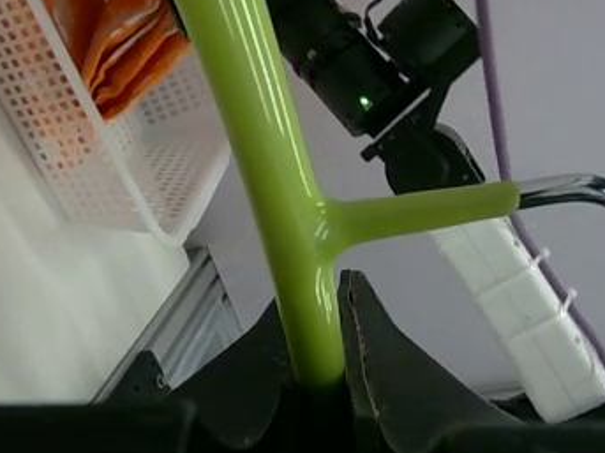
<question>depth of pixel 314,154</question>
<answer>32 inches.</answer>
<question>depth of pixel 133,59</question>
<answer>21 inches.</answer>
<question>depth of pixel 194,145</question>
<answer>31 inches.</answer>
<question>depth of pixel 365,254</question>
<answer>34 inches.</answer>
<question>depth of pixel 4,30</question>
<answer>21 inches.</answer>
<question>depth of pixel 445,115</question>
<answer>31 inches.</answer>
